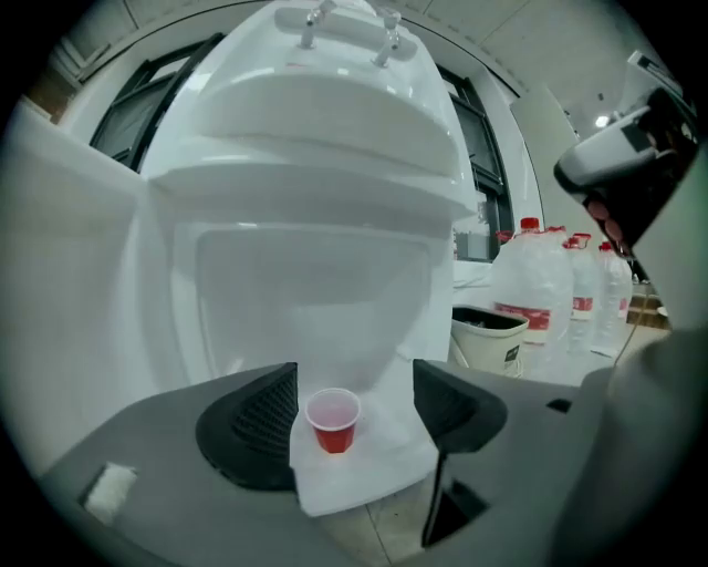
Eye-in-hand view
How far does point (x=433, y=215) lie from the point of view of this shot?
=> 0.167 m
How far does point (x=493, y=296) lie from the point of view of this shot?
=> 0.465 m
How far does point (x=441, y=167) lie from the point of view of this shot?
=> 0.120 m
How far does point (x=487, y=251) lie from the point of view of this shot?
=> 1.156 m
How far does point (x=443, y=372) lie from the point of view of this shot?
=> 0.066 m
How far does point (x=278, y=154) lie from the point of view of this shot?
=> 0.081 m
